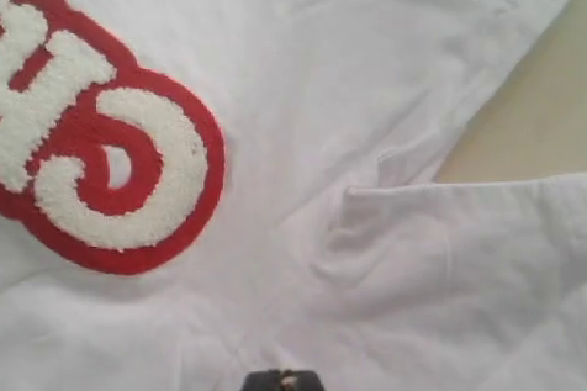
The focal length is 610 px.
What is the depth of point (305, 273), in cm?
26.3
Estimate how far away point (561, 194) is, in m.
0.254
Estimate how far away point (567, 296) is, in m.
0.250
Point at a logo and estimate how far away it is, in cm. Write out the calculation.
Location: (80, 146)
Endpoints: (13, 219), (136, 58)
Apparent size = sqrt((136 - 13)^2 + (219 - 58)^2) = 203 px
Real size: about 9.4 cm
Depth = focal length * real size / apparent size = 610 * 9.4 / 203 = 28.2 cm
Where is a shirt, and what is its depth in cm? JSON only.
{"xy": [474, 307], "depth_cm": 25.4}
